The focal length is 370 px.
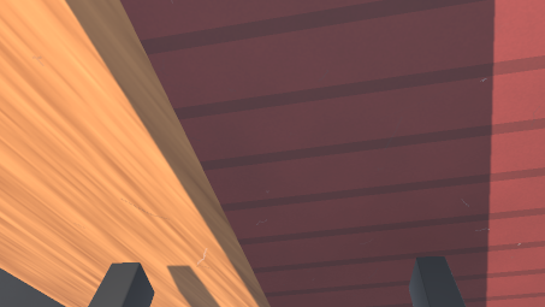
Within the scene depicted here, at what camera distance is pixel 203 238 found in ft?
0.486

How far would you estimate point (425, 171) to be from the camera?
0.370 ft

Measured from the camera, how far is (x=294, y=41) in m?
0.089

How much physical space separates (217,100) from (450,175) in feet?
0.244

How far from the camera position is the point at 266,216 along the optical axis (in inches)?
5.21

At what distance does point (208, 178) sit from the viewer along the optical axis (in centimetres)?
12.2

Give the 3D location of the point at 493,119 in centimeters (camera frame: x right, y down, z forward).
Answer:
(6.1, -0.9, 9.8)

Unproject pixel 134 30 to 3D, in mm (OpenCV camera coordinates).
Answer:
(-33, -30, 94)

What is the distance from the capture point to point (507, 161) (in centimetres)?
10.7

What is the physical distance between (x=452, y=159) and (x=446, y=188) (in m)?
0.013

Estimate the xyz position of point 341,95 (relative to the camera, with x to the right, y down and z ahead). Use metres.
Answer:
(0.018, -0.015, 0.097)

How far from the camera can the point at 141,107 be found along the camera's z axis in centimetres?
10.9

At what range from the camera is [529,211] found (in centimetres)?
12.1

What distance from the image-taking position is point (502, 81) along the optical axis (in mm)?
90
